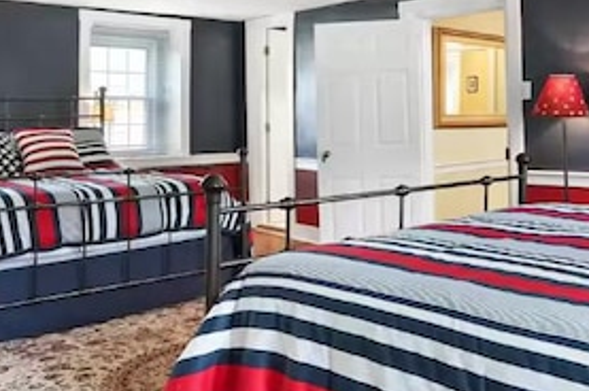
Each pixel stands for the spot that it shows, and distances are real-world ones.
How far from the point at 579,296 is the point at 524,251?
44 centimetres

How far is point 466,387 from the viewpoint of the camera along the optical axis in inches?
51.0

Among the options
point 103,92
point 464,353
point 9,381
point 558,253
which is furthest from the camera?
point 103,92

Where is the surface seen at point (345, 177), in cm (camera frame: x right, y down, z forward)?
(39, -14, 519)

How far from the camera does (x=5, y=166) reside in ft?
16.4

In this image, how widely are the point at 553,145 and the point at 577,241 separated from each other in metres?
2.54

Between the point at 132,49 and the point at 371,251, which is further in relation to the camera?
the point at 132,49

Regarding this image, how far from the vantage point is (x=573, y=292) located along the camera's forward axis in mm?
1408

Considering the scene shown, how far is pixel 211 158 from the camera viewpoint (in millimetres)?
6781

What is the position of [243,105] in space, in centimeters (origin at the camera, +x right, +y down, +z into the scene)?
(-48, -90, 694)

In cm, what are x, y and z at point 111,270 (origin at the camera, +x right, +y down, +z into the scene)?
(-98, 40, 418)

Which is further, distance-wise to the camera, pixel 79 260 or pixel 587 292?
pixel 79 260

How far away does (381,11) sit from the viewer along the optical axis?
17.4 ft

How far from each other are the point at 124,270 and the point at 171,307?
0.37m

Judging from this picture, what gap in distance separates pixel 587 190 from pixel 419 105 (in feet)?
4.20

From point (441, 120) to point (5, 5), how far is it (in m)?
3.51

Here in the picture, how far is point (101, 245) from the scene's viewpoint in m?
4.10

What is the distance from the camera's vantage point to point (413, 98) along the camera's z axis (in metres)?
4.74

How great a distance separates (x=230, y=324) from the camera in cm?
182

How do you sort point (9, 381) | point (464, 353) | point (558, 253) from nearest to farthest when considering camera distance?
point (464, 353), point (558, 253), point (9, 381)

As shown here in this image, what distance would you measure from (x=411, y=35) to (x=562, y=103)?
4.51 ft

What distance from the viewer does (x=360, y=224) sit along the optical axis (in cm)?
507
